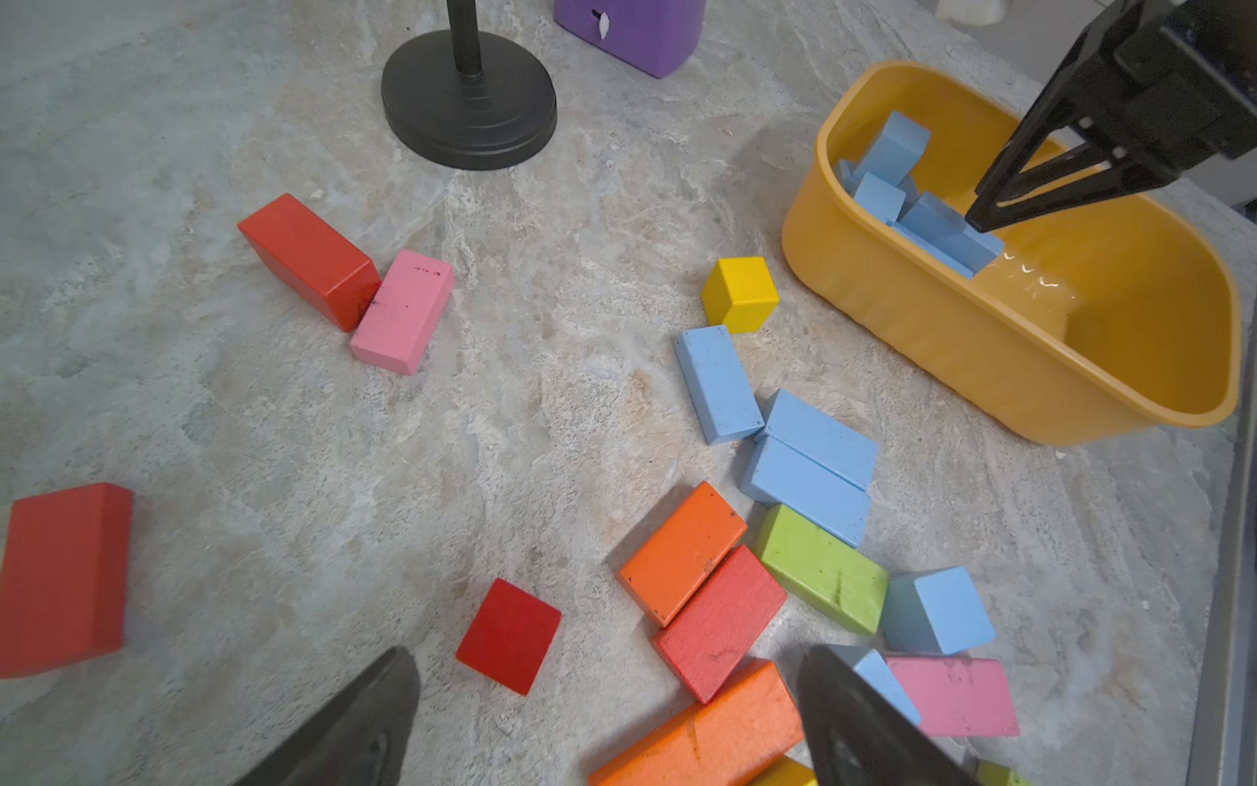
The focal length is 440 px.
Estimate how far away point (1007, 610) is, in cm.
22.2
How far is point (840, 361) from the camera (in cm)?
26.2
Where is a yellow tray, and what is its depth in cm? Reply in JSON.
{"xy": [952, 341], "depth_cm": 23.8}
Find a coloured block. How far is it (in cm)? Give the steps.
Position in the image: (683, 551)
Opposite edges: (637, 603), (729, 505)
Size in the image = √((729 - 637)² + (603 - 505)²) = 134 px
Real size ≈ 5.8 cm
Distance = focal length · real size / size in the image = 440 · 5.8 / 134 = 19.0 cm
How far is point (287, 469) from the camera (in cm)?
19.4
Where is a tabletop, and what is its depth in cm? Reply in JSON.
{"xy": [475, 442], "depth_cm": 21.1}
